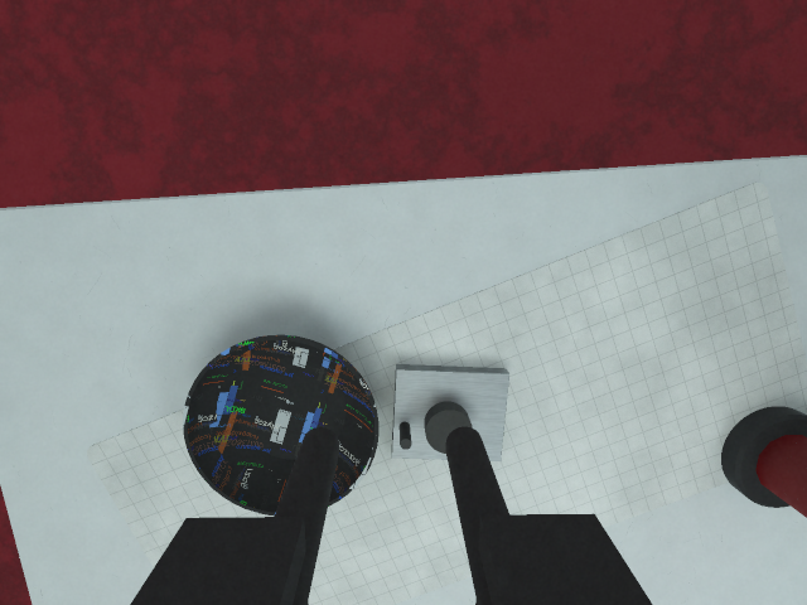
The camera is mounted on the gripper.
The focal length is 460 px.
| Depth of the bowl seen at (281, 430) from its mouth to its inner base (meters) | 0.037m |
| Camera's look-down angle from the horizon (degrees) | 79 deg |
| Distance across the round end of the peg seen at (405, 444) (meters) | 0.009m |
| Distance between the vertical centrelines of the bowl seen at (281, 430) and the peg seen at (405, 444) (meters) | 0.098m |
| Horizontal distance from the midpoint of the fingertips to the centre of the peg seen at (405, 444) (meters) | 0.121m |
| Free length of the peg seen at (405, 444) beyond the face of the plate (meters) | 0.030m |
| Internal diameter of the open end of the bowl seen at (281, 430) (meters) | 0.145m |
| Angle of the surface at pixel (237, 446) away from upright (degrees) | 50 deg |
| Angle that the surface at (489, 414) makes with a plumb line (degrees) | 90 deg |
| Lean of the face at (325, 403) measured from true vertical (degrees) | 90 deg |
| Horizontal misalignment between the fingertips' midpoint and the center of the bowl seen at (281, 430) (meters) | 0.139m |
